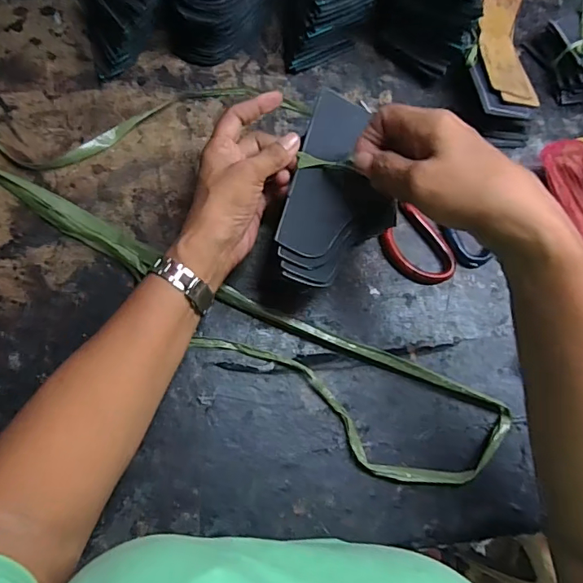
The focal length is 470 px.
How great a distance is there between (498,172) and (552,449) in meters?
0.18

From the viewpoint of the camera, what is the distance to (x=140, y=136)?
1.437 ft

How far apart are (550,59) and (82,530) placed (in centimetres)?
60.7

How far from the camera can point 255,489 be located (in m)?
0.36

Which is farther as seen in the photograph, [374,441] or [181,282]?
[374,441]

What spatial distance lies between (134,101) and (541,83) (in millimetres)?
434

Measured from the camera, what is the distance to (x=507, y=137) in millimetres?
488

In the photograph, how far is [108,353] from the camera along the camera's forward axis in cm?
29.2

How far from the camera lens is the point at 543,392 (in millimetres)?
311

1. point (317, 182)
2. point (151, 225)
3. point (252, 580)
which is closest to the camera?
point (252, 580)

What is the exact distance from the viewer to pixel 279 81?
47.9cm

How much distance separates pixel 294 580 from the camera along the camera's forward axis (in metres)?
0.23

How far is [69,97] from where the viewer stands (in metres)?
0.44

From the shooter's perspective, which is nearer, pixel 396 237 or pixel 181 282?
pixel 181 282

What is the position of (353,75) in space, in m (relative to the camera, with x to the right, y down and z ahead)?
(0.065, -0.231, 0.496)

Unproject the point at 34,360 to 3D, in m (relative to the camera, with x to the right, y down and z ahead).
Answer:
(-0.208, 0.056, 0.365)

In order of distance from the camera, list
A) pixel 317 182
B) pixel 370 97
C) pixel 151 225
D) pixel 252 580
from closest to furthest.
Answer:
pixel 252 580 → pixel 317 182 → pixel 151 225 → pixel 370 97

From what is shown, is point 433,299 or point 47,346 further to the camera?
point 433,299

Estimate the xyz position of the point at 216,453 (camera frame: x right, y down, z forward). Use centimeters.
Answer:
(-5.9, 12.5, 36.9)

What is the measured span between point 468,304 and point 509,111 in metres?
0.19

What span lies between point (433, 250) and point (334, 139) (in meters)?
0.15

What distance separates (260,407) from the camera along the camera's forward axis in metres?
0.39
